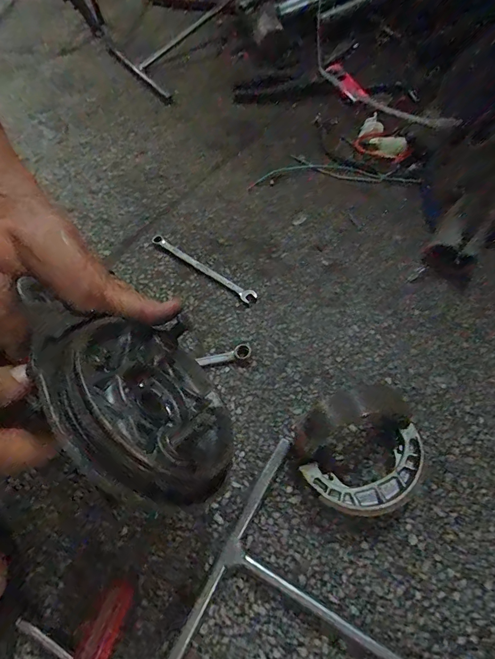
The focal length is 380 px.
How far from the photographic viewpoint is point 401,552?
0.29 meters

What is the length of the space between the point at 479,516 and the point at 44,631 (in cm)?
33.6

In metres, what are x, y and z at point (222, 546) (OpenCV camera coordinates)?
(-0.019, 0.166, 0.288)

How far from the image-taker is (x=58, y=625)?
0.882 feet

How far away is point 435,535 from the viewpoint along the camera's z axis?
0.29 metres

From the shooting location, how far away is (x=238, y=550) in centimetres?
28.4

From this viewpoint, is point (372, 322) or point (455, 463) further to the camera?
point (372, 322)

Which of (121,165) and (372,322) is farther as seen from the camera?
(121,165)

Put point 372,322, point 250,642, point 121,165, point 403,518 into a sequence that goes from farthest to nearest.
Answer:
point 121,165
point 372,322
point 403,518
point 250,642

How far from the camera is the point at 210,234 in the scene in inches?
17.19

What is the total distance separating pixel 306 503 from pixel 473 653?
14.3cm

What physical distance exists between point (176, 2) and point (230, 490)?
0.87 meters

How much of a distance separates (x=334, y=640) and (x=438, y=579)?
0.292 ft

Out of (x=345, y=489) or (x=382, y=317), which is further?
(x=382, y=317)

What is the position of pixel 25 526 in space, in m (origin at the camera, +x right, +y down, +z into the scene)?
(-0.173, 0.154, 0.294)

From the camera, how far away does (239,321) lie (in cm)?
37.9

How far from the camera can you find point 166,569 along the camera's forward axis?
0.29 m

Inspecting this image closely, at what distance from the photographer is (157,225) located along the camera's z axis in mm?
434

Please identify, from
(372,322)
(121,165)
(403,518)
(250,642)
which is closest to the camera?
(250,642)

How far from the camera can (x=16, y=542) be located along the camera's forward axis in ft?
0.95

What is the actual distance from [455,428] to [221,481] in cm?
20.8

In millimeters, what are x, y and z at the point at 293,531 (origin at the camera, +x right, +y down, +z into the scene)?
(36, 159, 296)

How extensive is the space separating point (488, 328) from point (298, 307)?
0.18m
